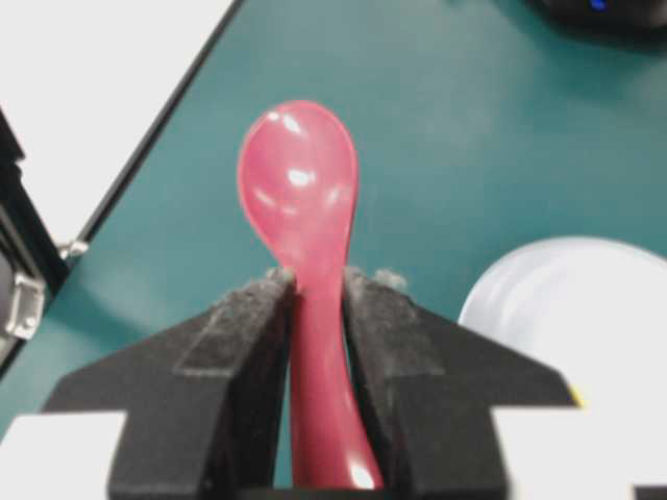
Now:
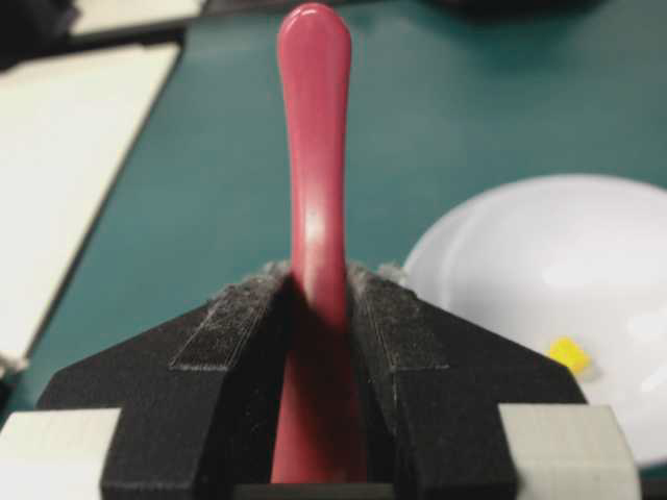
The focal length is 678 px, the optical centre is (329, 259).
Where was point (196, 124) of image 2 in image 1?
[273, 49]
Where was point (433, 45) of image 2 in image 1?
[516, 44]
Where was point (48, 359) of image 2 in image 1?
[102, 252]
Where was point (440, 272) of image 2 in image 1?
[497, 295]
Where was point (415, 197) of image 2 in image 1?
[470, 197]
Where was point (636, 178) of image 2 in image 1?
[665, 243]
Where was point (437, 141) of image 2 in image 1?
[501, 147]
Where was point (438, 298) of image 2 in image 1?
[489, 317]
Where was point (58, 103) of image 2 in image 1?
out of view
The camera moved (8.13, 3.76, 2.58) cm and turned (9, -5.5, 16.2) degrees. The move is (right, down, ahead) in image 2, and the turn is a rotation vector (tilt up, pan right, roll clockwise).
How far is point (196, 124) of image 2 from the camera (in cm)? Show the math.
In image 1: (273, 49)
Lens distortion: small
Without the rotation = (273, 49) rotated by (-9, 5.5, -16.2) degrees = (299, 175)
Shift in x = 299 - 196 = 103 px
Pixels from centre = 299 - 329 = -30 px
Depth = (focal length * move right - pixels from centre * move ahead) / shift = (678 * 8.13 - (-30) * 2.58) / 103 = (5512.14 - (-77.4)) / 103 = 5589.54 / 103 = 54.3 cm
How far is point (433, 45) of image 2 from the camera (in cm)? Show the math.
In image 1: (516, 44)
Lens distortion: small
Without the rotation = (516, 44) rotated by (-9, 5.5, -16.2) degrees = (525, 100)
Shift in x = 525 - 433 = 92 px
Pixels from centre = 525 - 329 = 196 px
Depth = (focal length * move right - pixels from centre * move ahead) / shift = (678 * 8.13 - 196 * 2.58) / 92 = (5512.14 - 505.68) / 92 = 5006.46 / 92 = 54.4 cm
